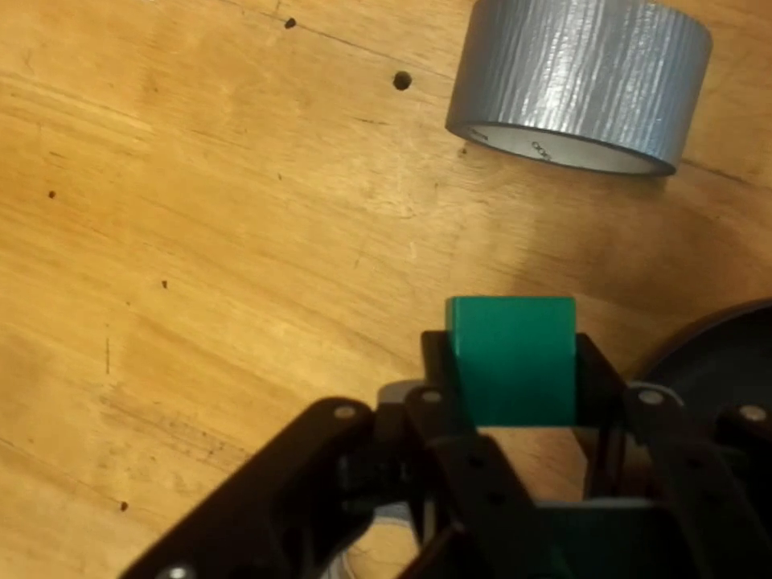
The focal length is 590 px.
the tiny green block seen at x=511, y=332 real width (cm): 3
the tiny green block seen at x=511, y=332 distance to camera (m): 0.15
